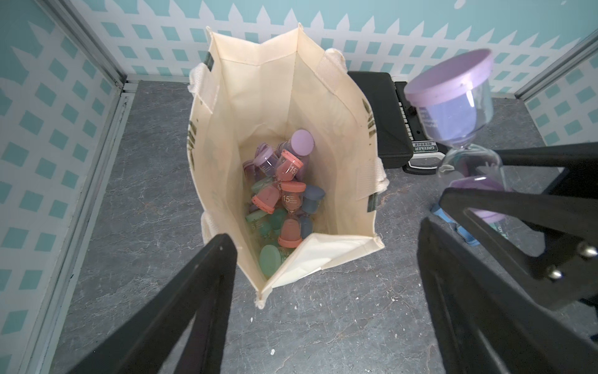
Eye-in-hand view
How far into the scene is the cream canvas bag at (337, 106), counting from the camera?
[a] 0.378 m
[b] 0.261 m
[b] 0.261 m
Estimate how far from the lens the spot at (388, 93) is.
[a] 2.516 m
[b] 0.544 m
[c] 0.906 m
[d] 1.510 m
[b] 0.544 m
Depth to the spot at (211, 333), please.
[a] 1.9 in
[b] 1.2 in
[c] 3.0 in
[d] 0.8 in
[c] 3.0 in
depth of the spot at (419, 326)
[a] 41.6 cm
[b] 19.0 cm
[a] 41.6 cm
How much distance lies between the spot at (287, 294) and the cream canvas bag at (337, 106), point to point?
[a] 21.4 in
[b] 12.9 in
[b] 12.9 in
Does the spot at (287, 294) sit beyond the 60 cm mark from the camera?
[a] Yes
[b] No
[b] No
